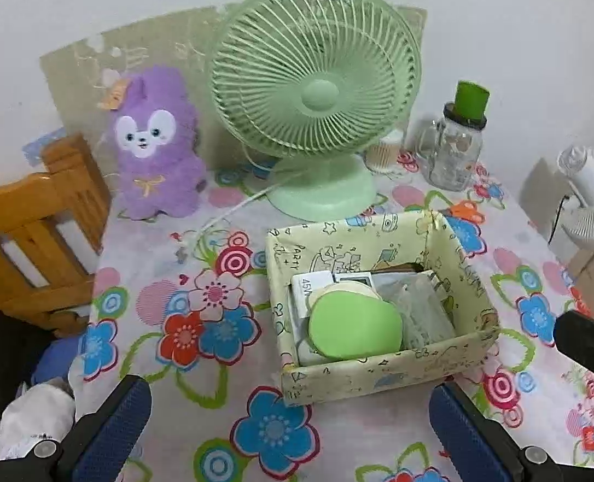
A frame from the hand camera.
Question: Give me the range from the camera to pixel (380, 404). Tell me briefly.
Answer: Pixel (380, 404) has a depth from the camera of 0.305 meters.

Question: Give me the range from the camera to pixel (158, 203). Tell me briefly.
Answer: Pixel (158, 203) has a depth from the camera of 0.467 meters.

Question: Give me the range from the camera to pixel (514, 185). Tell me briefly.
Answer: Pixel (514, 185) has a depth from the camera of 0.790 meters.

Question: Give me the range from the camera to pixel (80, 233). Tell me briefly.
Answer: Pixel (80, 233) has a depth from the camera of 0.569 meters.

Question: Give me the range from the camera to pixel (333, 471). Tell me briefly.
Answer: Pixel (333, 471) has a depth from the camera of 0.260 meters.

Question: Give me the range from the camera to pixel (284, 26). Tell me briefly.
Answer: Pixel (284, 26) has a depth from the camera of 0.251 meters.

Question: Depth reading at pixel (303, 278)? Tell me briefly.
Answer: From the viewpoint of this photo, pixel (303, 278) is 0.372 meters away.

